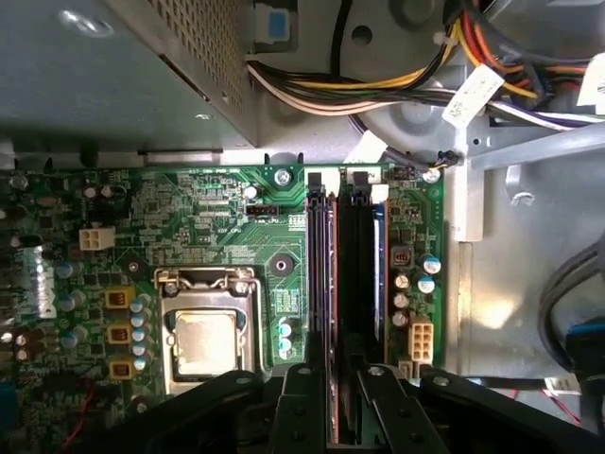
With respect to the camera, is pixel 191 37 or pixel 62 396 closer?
pixel 191 37

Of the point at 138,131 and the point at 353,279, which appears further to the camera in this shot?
the point at 353,279

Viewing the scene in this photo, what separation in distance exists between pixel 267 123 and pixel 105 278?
0.114 metres

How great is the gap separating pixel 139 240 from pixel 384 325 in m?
0.125

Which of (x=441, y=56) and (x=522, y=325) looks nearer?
(x=441, y=56)

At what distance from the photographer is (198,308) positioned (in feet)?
0.609

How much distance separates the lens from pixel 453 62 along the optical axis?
0.180 meters

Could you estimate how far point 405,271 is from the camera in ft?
0.584

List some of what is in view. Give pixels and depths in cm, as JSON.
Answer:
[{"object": "green motherboard", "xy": [236, 228], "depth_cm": 18.5}, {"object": "processor socket", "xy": [206, 332], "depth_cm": 18.5}]

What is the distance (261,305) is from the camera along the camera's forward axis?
184mm

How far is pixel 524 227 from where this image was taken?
0.653 ft

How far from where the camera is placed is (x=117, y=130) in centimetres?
13.4

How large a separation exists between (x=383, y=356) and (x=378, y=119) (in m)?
0.114

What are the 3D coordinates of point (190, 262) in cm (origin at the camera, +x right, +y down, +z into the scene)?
(-5.6, 1.6, 18.7)

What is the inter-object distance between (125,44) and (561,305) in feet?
0.763

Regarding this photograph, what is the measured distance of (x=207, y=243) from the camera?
0.186 metres

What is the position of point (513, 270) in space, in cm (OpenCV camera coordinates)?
(11.4, 2.1, 20.1)

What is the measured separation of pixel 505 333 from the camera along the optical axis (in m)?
0.204
